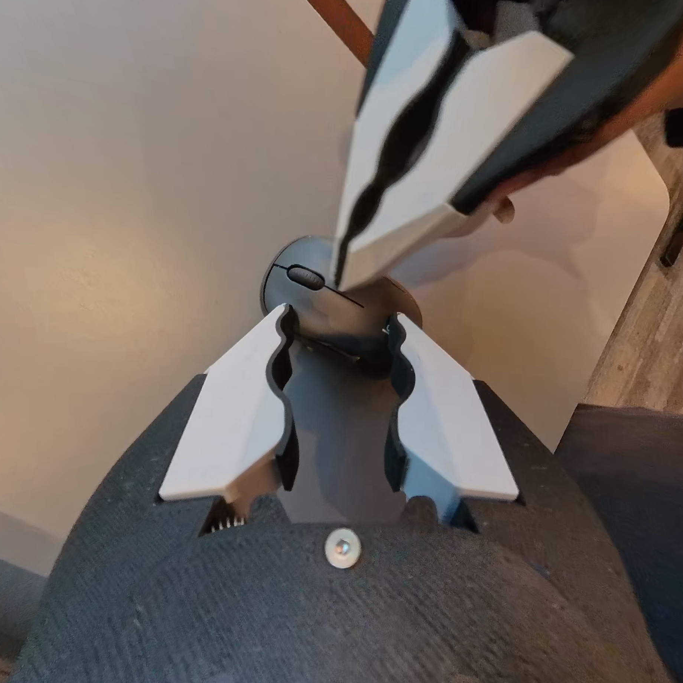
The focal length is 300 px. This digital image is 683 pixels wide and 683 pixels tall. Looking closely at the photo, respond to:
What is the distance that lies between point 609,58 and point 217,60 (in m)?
0.177

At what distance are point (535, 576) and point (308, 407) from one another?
0.147 meters

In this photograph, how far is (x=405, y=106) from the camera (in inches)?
4.12

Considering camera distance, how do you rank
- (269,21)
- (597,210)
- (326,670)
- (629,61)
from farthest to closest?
(597,210)
(269,21)
(629,61)
(326,670)

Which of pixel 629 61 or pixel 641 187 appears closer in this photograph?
pixel 629 61

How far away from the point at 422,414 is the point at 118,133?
0.620 feet

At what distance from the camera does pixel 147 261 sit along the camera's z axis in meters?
0.154

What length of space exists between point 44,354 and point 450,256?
23.6 cm

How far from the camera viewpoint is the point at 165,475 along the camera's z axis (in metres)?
0.066

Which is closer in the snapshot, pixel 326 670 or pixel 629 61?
pixel 326 670

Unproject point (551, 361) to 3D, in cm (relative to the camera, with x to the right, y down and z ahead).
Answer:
(17.7, 1.7, 24.8)

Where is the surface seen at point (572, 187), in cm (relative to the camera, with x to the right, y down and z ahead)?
(19.6, -13.1, 25.1)

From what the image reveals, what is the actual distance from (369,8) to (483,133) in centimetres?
17.8

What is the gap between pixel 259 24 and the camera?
6.56 inches

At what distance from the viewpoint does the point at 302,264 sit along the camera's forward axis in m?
0.159

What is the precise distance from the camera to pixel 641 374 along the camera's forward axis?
149.8 centimetres

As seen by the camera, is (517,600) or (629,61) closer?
(517,600)

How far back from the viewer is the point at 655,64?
68 mm

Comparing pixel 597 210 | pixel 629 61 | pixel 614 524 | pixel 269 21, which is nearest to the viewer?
pixel 629 61

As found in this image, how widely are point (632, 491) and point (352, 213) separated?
10.02 inches

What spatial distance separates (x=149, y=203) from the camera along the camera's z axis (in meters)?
0.153

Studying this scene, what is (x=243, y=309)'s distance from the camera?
0.557 ft

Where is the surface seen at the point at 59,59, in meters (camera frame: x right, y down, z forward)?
(-0.127, -0.127, 0.139)
